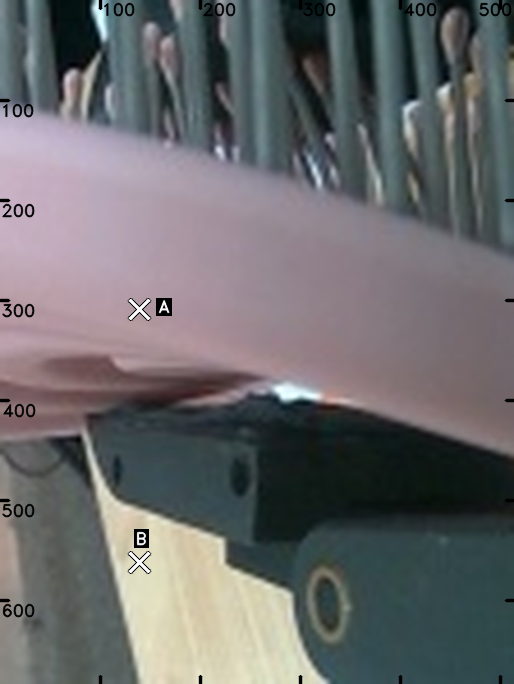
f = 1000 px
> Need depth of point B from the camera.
0.403 metres
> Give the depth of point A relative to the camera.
0.050 metres
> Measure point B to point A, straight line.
0.367 metres
